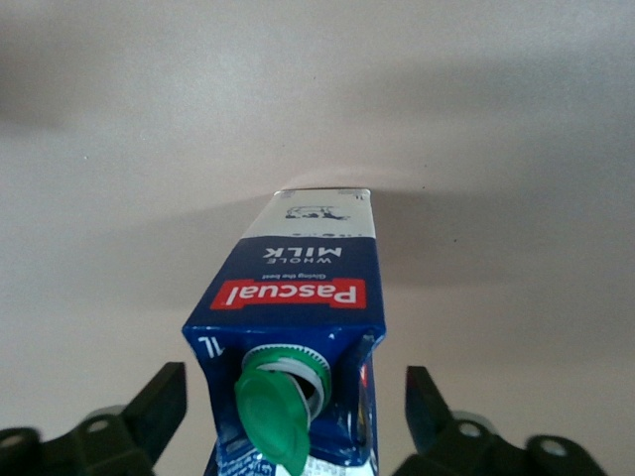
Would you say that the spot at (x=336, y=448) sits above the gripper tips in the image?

no

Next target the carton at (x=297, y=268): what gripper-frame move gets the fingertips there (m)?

0.000 meters to the right, then 0.051 meters up, then 0.004 meters forward

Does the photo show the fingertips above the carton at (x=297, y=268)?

no

